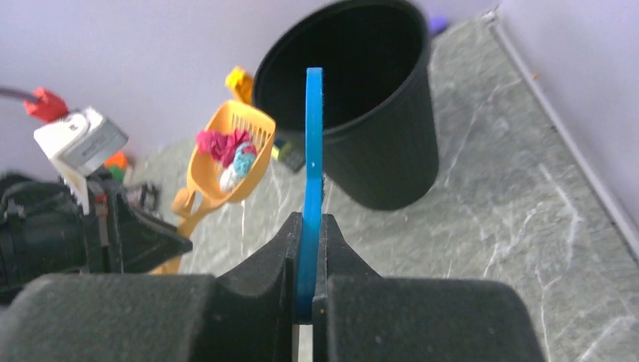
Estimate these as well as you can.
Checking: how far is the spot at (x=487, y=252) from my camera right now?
The distance from the camera to the spot at (x=487, y=252) is 477 mm.

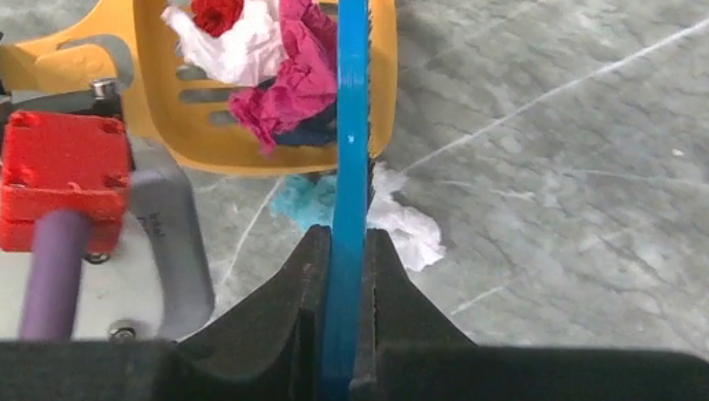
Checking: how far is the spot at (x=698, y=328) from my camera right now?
The distance from the camera to the spot at (x=698, y=328) is 286 mm.

